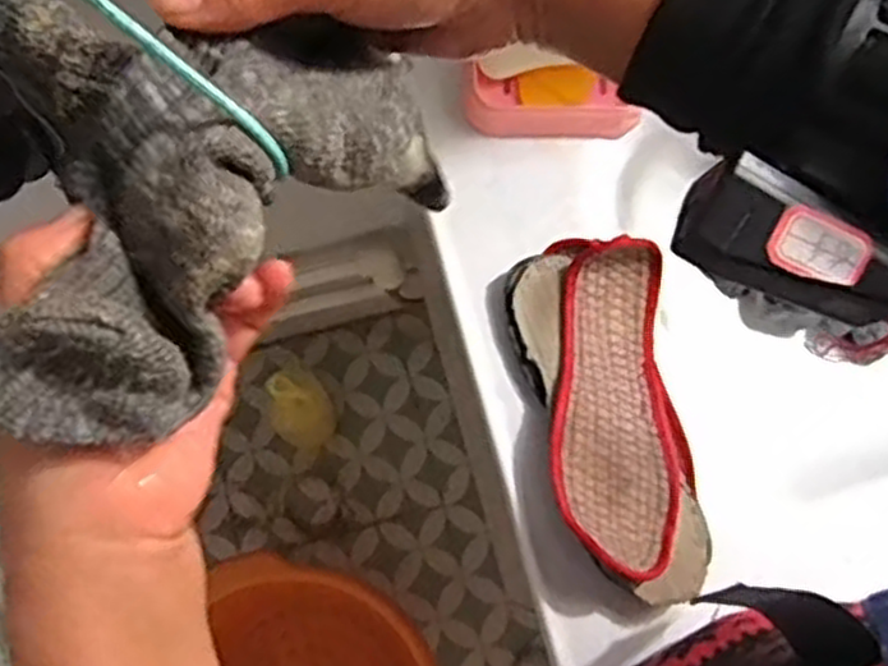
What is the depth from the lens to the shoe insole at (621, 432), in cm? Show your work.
Edge pixels: (593, 241), (637, 585)
Physical size parallel to the image plane ~ 21.8 cm
Apparent size = sqrt((637 - 593)**2 + (585 - 241)**2) = 347 px
Focal length ~ 930 px
Distance = focal length * physical size / apparent size = 930 * 21.8 / 347 = 58.4 cm
